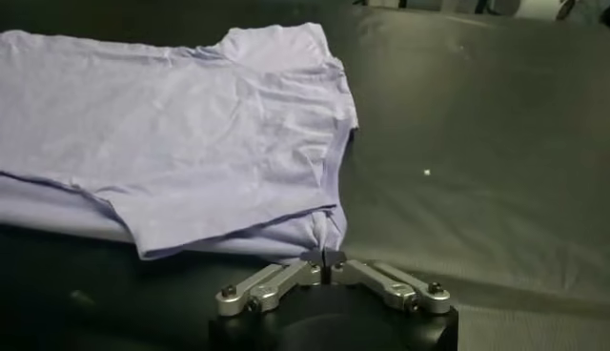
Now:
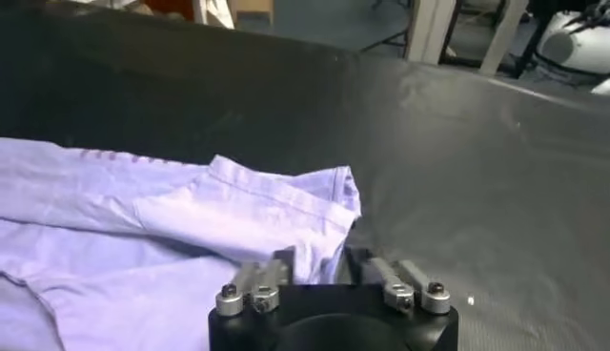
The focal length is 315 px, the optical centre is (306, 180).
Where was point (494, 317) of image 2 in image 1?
[447, 182]
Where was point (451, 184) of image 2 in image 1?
[408, 97]
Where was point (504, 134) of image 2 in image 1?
[451, 56]
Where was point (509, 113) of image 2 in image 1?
[454, 39]
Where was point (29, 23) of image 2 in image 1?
out of view
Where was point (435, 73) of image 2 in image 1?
[388, 14]
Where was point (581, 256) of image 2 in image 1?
[512, 135]
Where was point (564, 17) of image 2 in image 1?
out of view
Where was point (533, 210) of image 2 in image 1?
[475, 108]
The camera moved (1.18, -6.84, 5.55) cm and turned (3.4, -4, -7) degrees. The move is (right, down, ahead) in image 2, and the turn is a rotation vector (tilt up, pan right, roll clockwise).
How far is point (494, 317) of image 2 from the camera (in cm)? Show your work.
In image 1: (447, 182)
Lens distortion: small
Without the rotation = (447, 182) rotated by (-3.4, 4, 7) degrees = (472, 220)
Shift in y = 220 - 317 = -97 px
Pixels from centre = 220 - 180 = 40 px
Depth = (focal length · move down - pixels from centre · move ahead) / shift = (315 · (-6.84) - 40 · 5.55) / (-97) = (-2154.6 - 222) / (-97) = -2376.6 / (-97) = 24.5 cm
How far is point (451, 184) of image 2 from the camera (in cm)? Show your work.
In image 1: (408, 97)
Lens distortion: small
Without the rotation = (408, 97) rotated by (-3.4, 4, 7) degrees = (440, 129)
Shift in y = 129 - 184 = -55 px
Pixels from centre = 129 - 180 = -51 px
Depth = (focal length · move down - pixels from centre · move ahead) / shift = (315 · (-6.84) - (-51) · 5.55) / (-55) = (-2154.6 - (-283.05)) / (-55) = -1871.55 / (-55) = 34.0 cm
